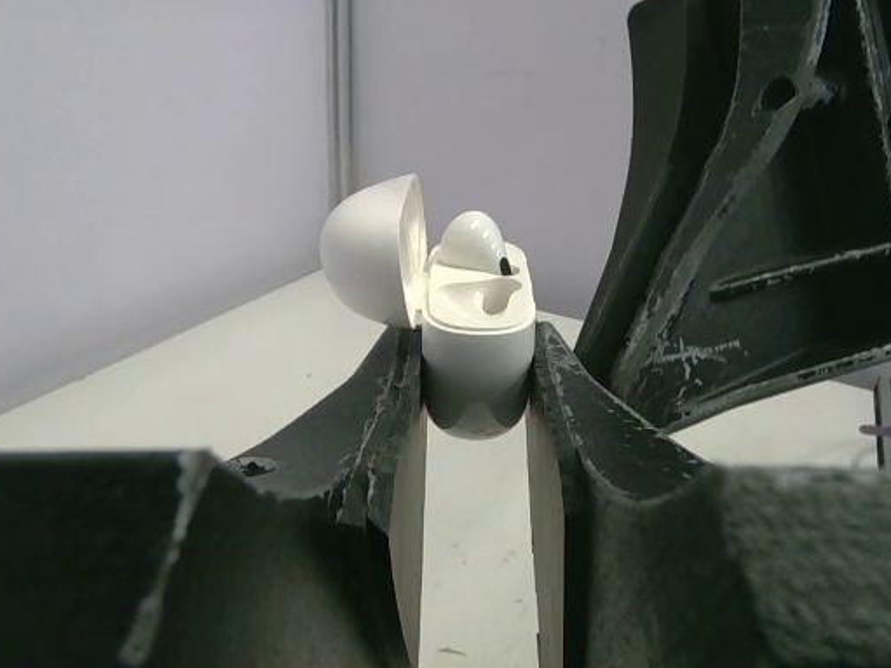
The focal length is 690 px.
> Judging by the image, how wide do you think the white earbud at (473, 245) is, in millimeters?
approx. 12 mm
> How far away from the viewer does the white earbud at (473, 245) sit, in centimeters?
approx. 13.7 cm
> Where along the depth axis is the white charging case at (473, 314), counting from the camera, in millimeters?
approx. 119 mm
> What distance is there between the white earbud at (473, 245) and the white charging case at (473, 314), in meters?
approx. 0.022 m
